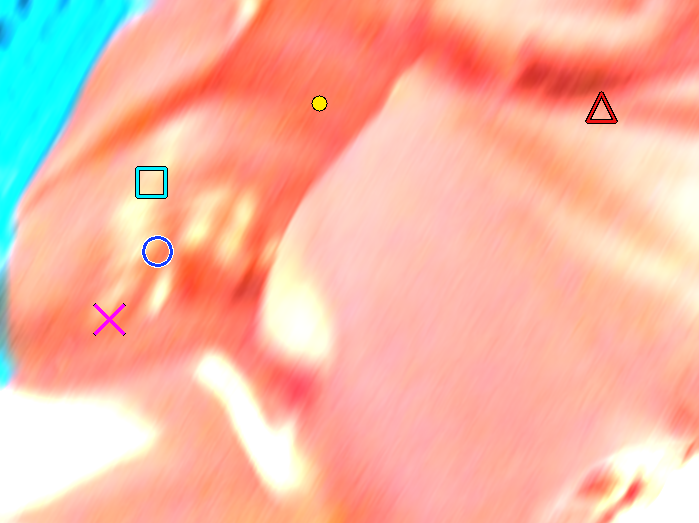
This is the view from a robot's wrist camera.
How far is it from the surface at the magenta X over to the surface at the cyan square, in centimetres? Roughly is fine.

4 cm

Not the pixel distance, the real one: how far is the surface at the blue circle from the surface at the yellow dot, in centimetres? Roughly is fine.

7 cm

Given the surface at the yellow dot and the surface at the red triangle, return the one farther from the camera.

the surface at the yellow dot

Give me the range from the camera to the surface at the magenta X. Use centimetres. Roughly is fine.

23 cm

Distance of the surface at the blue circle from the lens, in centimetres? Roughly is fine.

23 cm

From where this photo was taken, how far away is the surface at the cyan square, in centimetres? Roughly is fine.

23 cm

